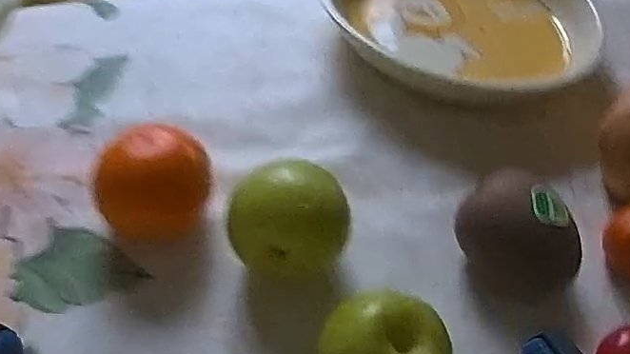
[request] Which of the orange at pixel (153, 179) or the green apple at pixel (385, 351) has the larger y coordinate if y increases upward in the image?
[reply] The orange.
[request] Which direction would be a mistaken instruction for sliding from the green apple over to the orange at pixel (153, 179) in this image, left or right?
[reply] Right.
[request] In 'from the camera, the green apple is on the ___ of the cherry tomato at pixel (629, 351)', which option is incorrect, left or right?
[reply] Right.
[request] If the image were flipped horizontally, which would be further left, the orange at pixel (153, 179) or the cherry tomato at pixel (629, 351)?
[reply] The cherry tomato.
